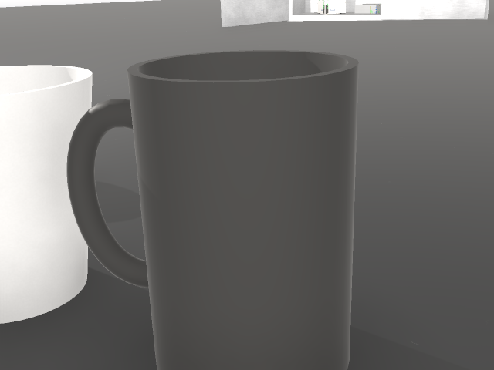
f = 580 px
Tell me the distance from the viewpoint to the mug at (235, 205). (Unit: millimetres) ~156 millimeters
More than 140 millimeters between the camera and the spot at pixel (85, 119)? yep
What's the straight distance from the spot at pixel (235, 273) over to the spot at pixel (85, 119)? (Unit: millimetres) ~80 millimeters
